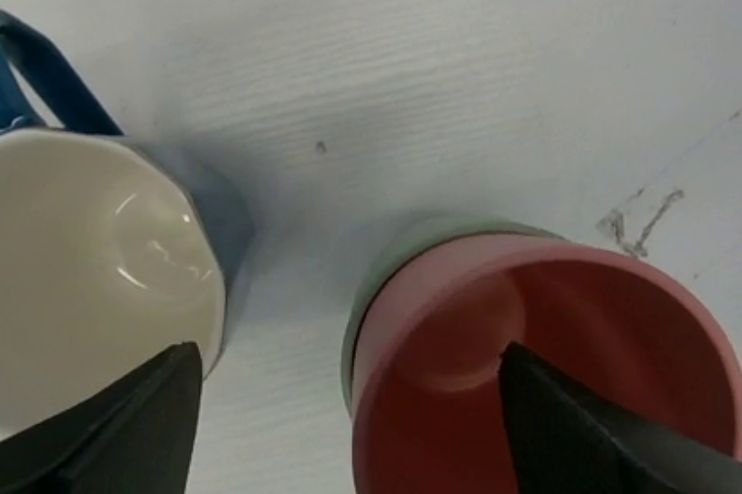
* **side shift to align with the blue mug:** Left: 9.2 cm
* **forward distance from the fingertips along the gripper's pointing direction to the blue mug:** 7.5 cm
